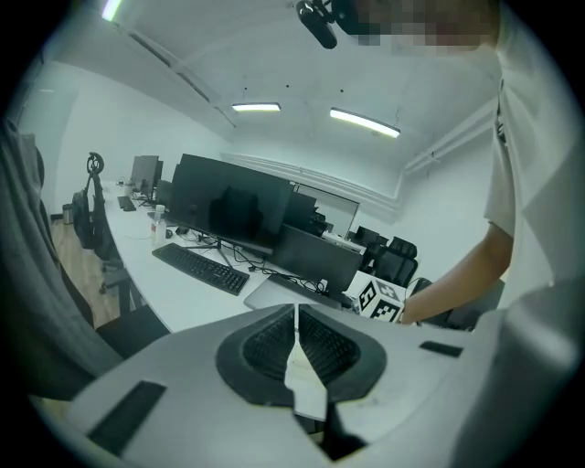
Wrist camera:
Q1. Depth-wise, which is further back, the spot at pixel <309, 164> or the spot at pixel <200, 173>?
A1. The more distant is the spot at pixel <309, 164>.

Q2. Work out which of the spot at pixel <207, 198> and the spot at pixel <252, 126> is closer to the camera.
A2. The spot at pixel <207, 198> is closer.

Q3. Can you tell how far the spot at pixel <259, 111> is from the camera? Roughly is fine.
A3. Around 3.0 m.

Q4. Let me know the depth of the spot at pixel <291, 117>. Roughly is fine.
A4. Looks like 3.0 m.

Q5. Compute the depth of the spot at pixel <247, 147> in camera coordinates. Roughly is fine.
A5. Approximately 3.8 m.

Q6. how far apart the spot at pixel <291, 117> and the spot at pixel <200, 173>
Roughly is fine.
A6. Close to 3.6 m.

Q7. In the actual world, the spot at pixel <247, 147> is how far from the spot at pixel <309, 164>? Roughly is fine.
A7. Estimated: 2.2 m.

